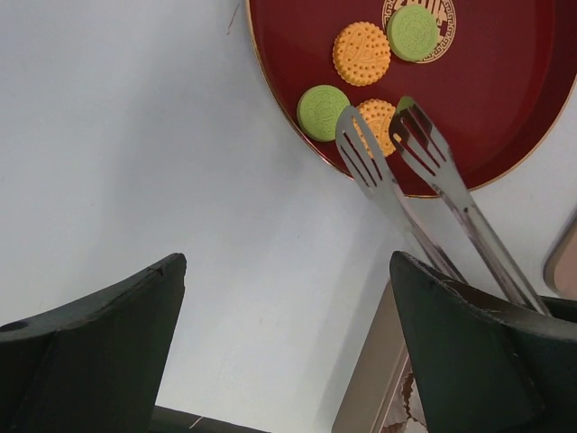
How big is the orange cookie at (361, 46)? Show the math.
Actual size ≈ 4.9 cm
Edges: (361, 22), (361, 86)
Apparent size = 86 − 22 = 64 px
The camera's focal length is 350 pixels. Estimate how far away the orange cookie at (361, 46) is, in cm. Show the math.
Depth = focal length × actual size / apparent size = 350 × 4.9 / 64 = 26.8 cm
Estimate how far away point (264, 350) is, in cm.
30.5
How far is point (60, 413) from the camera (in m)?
0.071
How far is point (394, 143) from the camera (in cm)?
28.8
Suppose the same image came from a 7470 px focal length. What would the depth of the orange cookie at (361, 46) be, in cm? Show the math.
Depth = focal length × actual size / apparent size = 7470 × 4.9 / 64 = 571.9 cm
